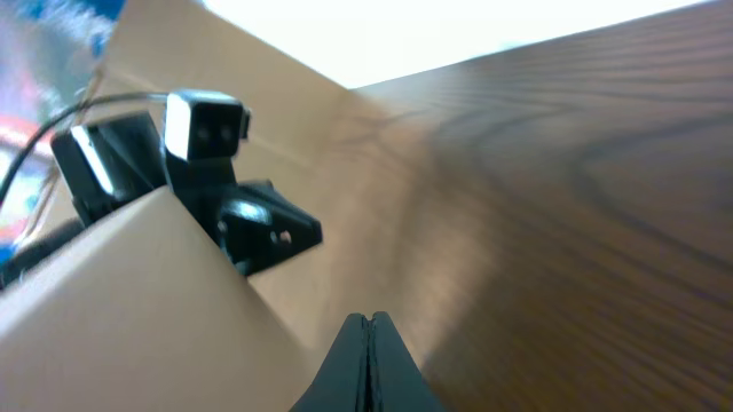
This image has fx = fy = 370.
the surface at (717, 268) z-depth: 15.2 cm
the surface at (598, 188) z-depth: 21.4 cm
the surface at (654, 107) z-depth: 20.2 cm
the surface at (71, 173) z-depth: 27.3 cm
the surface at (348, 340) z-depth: 7.8 cm
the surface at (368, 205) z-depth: 51.5 cm
